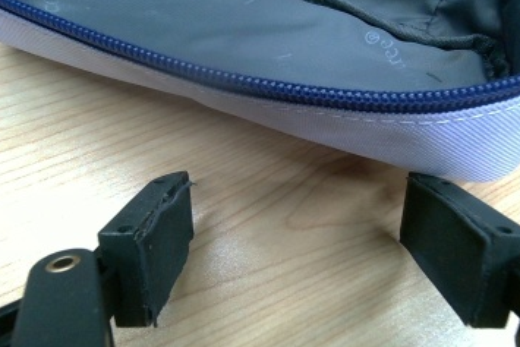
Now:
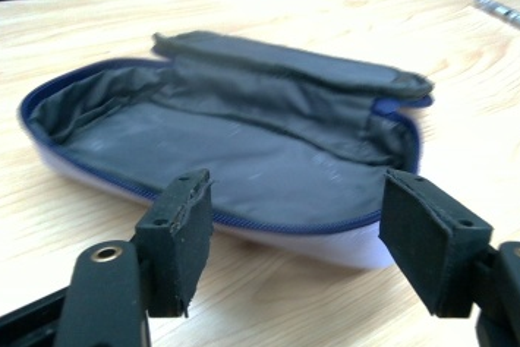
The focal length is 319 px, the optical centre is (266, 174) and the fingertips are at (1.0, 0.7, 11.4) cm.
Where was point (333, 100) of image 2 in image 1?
out of view
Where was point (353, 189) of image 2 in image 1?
[424, 79]
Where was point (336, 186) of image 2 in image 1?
[398, 74]
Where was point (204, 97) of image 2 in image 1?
out of view
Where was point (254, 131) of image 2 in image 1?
out of view
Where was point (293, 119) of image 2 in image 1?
out of view
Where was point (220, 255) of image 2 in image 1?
[239, 162]
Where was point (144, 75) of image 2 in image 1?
out of view
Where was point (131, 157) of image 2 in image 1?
[105, 26]
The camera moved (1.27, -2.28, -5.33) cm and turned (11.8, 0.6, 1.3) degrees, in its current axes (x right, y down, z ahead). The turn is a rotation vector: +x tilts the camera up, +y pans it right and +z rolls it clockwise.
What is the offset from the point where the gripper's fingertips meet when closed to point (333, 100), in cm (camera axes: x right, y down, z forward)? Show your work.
In image 1: out of view, so can't triangulate
Depth by eye ~ 21.9 cm
Right of the camera = (x - centre x) * depth / focal length = (333 - 266) * 21.9 / 319 = 4.6 cm
Down from the camera = (y - centre y) * depth / focal length = (100 - 174) * 21.9 / 319 = -5.1 cm
Offset = (right, down, depth) - fingertips = (4.6, -5.1, 21.9) - (1.0, 0.7, 11.4) = (3.6, -5.8, 10.5) cm
Between the fingers? no
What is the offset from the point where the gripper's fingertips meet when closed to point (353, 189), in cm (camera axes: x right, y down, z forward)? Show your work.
In image 1: (424, 79)
Lens distortion: small
With the camera's turn undone = (424, 79) rotated by (-11.8, -0.6, -1.3) degrees = (412, 144)
Parallax in x = 412 - 353 = 59 px
Pixels from centre = 412 - 266 = 146 px
Depth = (focal length * move right - pixels from centre * move ahead) / parallax = (319 * 1.27 - 146 * (-5.33)) / 59 = (405.13 - (-778.18)) / 59 = 1183.31 / 59 = 20.1 cm
Right of the camera = (x - centre x) * depth / focal length = (353 - 266) * 20.1 / 319 = 5.5 cm
Down from the camera = (y - centre y) * depth / focal length = (189 - 174) * 20.1 / 319 = 0.9 cm
Offset = (right, down, depth) - fingertips = (5.5, 0.9, 20.1) - (1.0, 0.7, 11.4) = (4.5, 0.2, 8.7) cm
Between the fingers? no
